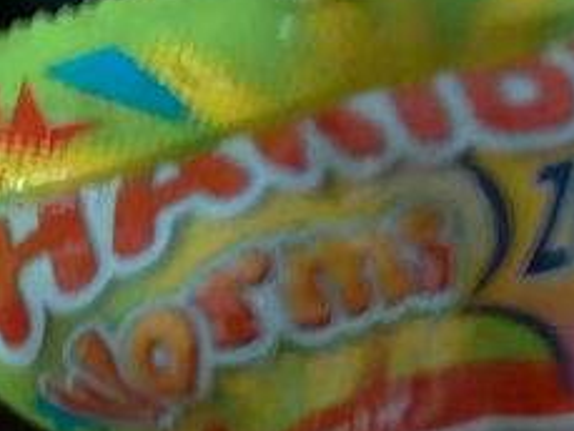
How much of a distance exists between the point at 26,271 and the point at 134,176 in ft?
0.063

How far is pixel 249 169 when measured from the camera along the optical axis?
111mm

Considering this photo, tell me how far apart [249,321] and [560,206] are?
0.045 m

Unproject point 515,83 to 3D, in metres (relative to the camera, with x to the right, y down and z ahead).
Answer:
(0.032, -0.018, 0.113)

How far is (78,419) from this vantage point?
0.112 m

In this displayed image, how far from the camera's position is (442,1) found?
11.9 centimetres

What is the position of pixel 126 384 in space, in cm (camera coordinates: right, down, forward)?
(-2.1, 2.3, 10.9)

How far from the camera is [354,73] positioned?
0.115 metres

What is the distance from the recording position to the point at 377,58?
0.382 ft

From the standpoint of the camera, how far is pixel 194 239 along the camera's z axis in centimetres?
10.9

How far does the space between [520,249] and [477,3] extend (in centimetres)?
3.7

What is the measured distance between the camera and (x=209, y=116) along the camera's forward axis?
0.112 m

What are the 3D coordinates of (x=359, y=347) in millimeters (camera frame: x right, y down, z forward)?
(10, 18, 108)

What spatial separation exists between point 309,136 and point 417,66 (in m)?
0.019

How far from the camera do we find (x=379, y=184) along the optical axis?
0.110 meters

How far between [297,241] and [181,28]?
0.032 meters

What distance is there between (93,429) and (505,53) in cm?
7.8

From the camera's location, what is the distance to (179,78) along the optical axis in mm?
111
